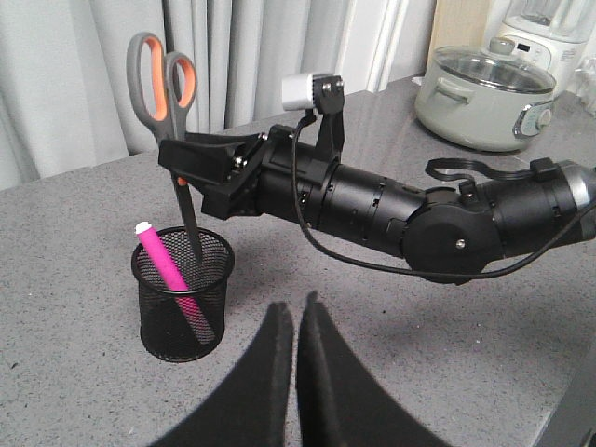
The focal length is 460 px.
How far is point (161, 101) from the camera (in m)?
0.321
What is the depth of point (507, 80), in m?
0.883
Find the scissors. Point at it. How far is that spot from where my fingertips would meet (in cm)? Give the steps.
Where the fingertips would meet: pixel (296, 335), depth ≈ 11.6 cm
Scissors: pixel (166, 123), depth ≈ 32.5 cm
Forward = object depth − fingertip depth = 32.5 − 11.6 = 20.9 cm
Right of the fingertips ≈ -9.3 cm
Down from the fingertips ≈ -9.1 cm
Distance = √(forward² + right² + down²) = √(20.9² + (-9.3)² + (-9.1)²) = 24.6 cm
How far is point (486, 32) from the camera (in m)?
1.264
